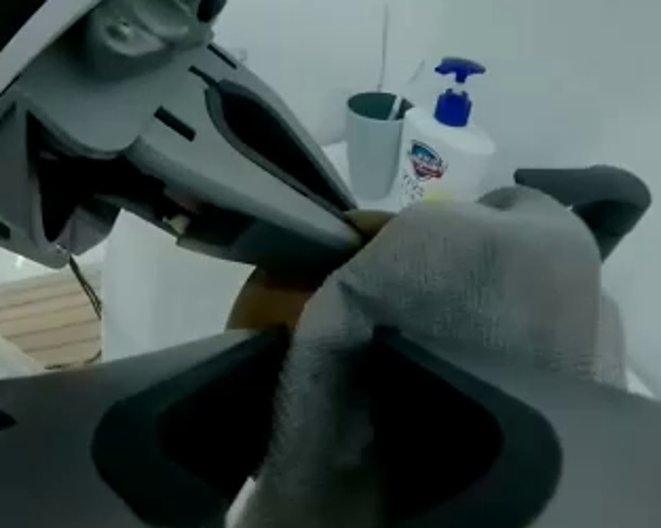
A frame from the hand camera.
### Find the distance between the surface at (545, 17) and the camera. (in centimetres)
20.2 centimetres.

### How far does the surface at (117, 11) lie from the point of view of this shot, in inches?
Maybe 2.0 inches.

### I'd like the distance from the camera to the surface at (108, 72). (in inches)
Maybe 2.3 inches.

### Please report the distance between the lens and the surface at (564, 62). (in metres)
That's 0.211 metres.

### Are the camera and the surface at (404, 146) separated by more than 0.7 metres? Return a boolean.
False

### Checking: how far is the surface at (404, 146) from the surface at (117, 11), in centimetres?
About 28.2 centimetres.

